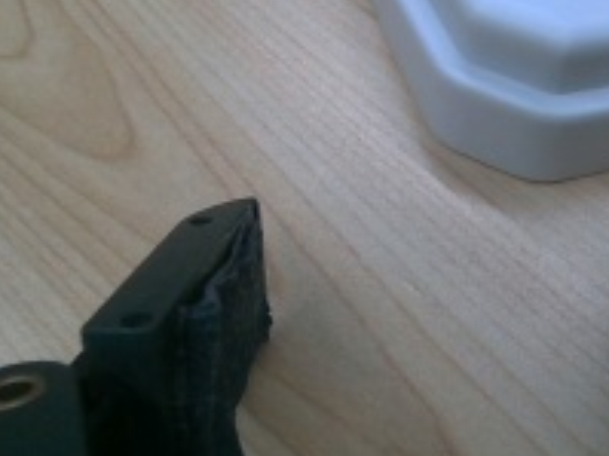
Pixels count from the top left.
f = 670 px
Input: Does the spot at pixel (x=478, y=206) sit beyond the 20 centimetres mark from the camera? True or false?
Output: false
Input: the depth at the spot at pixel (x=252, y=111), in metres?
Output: Depth: 0.13 metres.
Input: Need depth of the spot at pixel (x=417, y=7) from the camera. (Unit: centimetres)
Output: I'd estimate 11 centimetres.
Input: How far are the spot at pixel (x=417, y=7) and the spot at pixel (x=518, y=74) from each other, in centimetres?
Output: Just about 2 centimetres.
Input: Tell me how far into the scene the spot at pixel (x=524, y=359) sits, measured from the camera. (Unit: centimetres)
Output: Estimated at 10 centimetres.
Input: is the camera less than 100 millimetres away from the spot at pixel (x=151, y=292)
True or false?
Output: true
